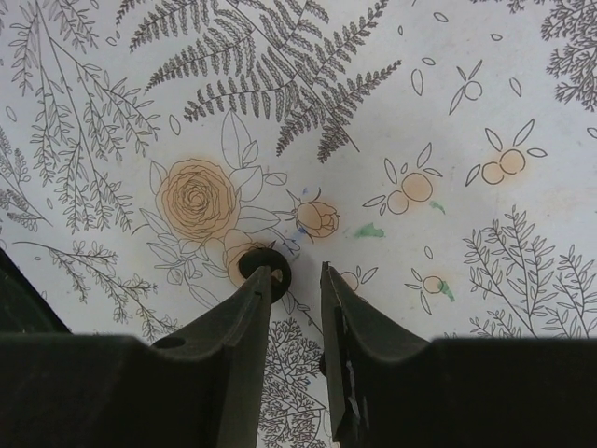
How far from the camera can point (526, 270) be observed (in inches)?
5.89

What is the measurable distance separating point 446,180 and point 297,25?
0.284ft

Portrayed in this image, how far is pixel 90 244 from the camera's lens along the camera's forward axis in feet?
0.623

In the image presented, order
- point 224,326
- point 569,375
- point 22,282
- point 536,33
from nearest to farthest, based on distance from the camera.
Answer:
1. point 569,375
2. point 224,326
3. point 536,33
4. point 22,282

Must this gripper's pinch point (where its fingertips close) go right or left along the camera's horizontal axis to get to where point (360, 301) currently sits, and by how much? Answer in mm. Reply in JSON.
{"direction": "right", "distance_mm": 19}

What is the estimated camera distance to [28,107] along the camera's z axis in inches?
7.06

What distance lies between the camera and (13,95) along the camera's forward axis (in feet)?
0.588

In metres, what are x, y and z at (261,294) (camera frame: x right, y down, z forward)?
(-0.012, 0.021, 0.114)

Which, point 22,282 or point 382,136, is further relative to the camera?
point 22,282

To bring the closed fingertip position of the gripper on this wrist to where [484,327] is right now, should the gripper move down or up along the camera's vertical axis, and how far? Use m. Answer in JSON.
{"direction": "down", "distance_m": 0.024}

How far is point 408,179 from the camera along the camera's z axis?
0.151m

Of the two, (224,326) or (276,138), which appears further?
(276,138)

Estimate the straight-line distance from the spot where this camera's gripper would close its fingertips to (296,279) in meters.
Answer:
0.022

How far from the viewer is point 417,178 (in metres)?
0.150

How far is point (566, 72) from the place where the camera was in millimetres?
131

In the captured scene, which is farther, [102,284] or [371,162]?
[102,284]

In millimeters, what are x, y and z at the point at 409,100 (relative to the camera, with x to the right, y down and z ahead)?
(44, -50, 144)

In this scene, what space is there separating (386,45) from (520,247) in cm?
9.7

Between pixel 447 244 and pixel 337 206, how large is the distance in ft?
0.160

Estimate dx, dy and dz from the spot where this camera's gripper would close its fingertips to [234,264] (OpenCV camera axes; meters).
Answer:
(-0.029, -0.002, 0.026)

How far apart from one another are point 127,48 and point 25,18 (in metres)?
0.053

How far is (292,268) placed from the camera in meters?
0.170

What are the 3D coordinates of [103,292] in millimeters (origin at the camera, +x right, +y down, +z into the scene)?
(-105, 35, 195)

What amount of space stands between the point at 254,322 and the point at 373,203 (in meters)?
0.082

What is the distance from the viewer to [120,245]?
0.186m

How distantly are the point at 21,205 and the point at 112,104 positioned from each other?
80 mm

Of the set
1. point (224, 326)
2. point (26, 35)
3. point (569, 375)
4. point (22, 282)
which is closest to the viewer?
point (569, 375)
